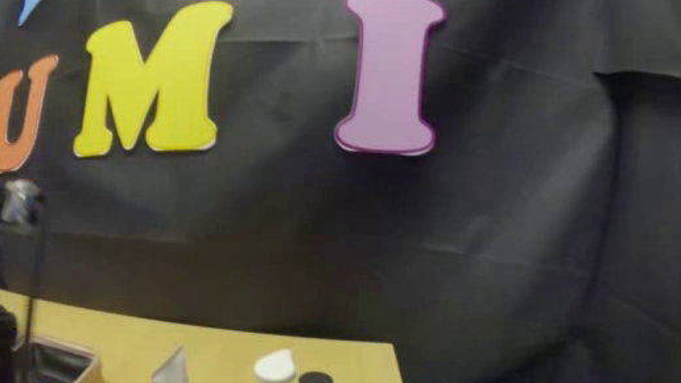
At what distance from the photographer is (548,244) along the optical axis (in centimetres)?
79.4

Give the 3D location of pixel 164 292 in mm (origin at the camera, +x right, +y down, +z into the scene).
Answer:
(-368, 216, 827)

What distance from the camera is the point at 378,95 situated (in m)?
0.758

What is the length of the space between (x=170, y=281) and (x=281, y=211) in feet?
0.941

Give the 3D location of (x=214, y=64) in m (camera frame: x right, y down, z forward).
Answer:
(-0.230, -0.287, 0.771)

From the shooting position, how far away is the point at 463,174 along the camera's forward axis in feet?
2.559

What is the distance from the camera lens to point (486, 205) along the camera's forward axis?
0.790 m

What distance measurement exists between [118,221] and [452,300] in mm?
705

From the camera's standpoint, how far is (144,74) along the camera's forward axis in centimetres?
78.6

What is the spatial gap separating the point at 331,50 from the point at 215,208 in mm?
386

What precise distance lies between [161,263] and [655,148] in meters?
1.017

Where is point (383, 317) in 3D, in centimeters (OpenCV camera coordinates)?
(8.5, 27.5, 81.1)

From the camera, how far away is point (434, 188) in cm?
78.2

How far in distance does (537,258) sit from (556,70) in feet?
1.433

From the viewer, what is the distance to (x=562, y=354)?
831mm

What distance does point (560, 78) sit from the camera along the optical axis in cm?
77.2

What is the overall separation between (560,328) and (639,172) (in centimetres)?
42.3

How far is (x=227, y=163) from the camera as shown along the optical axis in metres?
0.784
